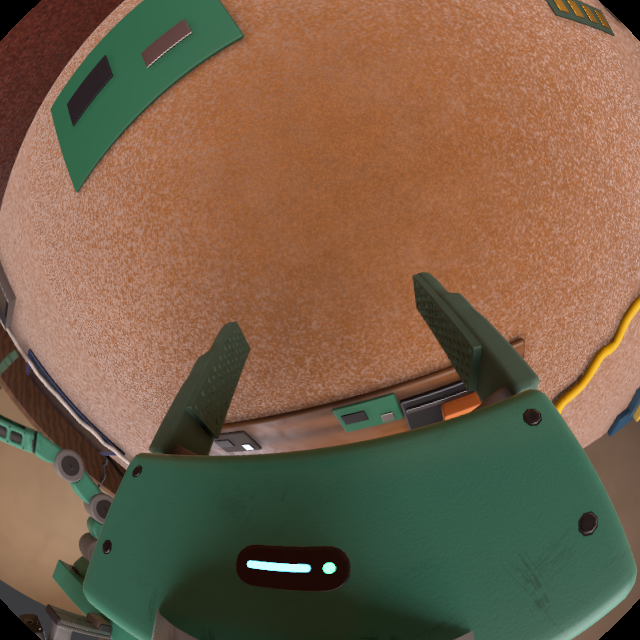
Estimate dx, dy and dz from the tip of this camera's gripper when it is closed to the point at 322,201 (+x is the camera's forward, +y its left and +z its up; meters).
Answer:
(0.063, 0.001, 0.101)

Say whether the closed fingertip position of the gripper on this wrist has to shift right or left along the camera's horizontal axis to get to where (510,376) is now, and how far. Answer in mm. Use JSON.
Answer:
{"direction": "right", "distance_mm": 50}

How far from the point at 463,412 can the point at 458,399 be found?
0.020 meters

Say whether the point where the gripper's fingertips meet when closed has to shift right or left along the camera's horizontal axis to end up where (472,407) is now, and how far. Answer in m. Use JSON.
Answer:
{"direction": "right", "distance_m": 0.181}

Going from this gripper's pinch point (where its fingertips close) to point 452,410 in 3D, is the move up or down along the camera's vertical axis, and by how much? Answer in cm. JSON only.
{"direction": "down", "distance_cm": 11.4}

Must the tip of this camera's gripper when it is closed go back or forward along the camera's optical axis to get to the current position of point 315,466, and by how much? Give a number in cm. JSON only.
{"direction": "back", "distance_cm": 10.3}

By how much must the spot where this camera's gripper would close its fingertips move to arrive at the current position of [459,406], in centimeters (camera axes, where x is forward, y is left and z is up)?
(12.4, -16.8, -10.9)

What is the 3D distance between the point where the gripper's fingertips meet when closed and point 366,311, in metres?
0.124

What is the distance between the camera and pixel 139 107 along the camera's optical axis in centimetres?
15.1

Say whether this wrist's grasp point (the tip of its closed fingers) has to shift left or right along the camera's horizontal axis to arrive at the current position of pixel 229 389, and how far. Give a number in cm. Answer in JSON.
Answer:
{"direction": "left", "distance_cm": 4.9}

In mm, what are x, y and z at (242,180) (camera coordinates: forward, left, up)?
(202, 71, 127)

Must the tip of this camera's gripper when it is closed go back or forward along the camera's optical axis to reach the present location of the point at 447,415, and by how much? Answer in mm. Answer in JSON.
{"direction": "forward", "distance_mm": 123}

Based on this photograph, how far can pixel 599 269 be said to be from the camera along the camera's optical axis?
19.4 centimetres

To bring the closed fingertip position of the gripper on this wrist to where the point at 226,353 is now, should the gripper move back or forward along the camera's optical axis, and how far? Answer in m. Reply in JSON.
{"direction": "back", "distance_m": 0.020}

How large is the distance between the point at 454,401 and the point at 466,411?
22 mm

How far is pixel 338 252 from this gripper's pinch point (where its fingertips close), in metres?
0.106

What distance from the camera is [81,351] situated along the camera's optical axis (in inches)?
13.86

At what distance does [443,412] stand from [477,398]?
0.047 meters

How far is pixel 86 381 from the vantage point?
0.404 m

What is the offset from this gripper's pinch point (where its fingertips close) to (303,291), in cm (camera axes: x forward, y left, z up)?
(10.9, 2.0, 2.6)
